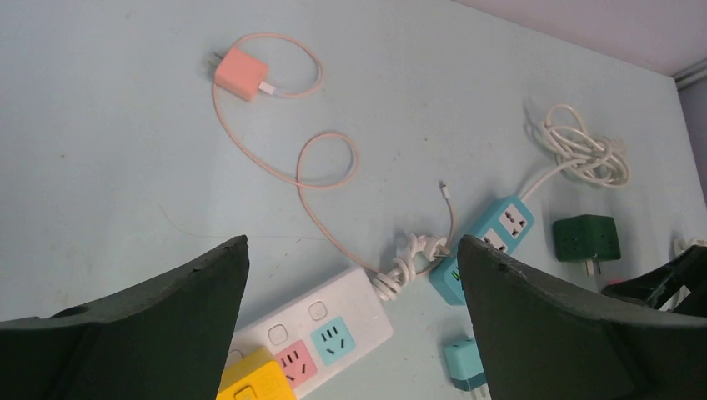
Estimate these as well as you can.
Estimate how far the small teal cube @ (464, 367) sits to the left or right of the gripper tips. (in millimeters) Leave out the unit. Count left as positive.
-117
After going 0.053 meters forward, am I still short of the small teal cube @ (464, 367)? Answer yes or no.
no
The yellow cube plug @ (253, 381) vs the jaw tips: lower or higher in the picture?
lower
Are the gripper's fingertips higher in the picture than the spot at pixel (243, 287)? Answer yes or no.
yes
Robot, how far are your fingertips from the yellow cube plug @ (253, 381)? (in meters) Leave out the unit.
0.16
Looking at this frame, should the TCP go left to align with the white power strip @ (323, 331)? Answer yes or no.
yes
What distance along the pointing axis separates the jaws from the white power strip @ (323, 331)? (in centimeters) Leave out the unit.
4
